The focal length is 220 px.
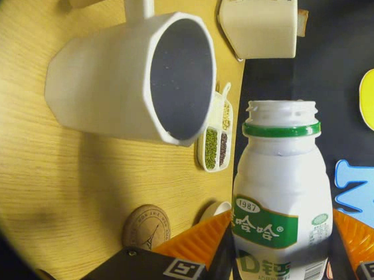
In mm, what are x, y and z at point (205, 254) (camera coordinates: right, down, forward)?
(3, 64, 94)

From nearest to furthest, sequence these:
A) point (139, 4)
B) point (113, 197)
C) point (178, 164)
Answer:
point (139, 4)
point (113, 197)
point (178, 164)

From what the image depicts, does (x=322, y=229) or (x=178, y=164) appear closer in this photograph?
(x=322, y=229)

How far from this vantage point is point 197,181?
34.5 cm

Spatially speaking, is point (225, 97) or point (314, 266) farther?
point (225, 97)

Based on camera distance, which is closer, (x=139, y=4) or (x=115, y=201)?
(x=139, y=4)

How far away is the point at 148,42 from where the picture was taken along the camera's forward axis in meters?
0.07

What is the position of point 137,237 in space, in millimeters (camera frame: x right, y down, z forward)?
(-58, 104, 190)

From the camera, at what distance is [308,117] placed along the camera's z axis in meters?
0.08

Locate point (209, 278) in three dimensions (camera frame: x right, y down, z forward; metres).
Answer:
(0.001, 0.067, 0.076)

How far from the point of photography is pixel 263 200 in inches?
3.37

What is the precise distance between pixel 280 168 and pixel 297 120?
2.4 centimetres

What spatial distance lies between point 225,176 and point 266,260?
387mm

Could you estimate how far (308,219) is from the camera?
8.0cm

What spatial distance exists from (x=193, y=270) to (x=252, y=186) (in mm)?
51

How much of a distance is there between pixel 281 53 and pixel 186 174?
0.36 metres

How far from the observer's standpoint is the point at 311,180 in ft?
0.26

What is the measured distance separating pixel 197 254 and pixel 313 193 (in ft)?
0.22

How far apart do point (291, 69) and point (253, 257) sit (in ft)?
2.31

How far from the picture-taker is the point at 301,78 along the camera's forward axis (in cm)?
61.6

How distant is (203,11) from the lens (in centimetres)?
30.3

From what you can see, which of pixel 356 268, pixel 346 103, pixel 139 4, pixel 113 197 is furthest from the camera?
pixel 346 103

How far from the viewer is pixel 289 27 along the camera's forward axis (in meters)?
0.30
